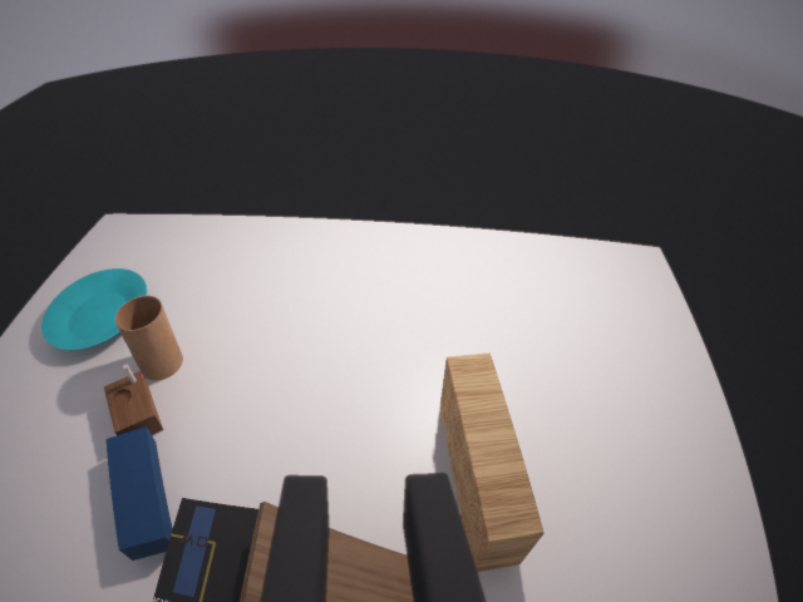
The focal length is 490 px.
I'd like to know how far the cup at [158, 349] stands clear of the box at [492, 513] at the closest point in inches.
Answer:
11.5 inches.
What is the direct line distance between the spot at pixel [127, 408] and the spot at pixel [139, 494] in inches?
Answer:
4.1 inches.
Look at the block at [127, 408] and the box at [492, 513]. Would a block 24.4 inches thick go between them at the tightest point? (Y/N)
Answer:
N.
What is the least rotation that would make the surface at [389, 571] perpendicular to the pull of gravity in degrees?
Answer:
43°.
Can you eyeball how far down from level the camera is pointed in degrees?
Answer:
42°.
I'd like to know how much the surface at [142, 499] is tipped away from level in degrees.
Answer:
0°.
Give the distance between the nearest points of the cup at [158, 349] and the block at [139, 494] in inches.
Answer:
3.3 inches.
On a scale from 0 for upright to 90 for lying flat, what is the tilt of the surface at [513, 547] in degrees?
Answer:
0°.
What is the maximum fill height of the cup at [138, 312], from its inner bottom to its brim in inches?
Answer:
3.1 inches.
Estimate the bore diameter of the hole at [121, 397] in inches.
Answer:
0.9 inches.
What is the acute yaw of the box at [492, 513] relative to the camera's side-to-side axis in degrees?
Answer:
83°.
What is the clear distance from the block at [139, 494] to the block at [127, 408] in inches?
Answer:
0.2 inches.
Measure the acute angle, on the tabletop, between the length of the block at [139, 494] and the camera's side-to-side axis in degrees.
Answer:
63°.
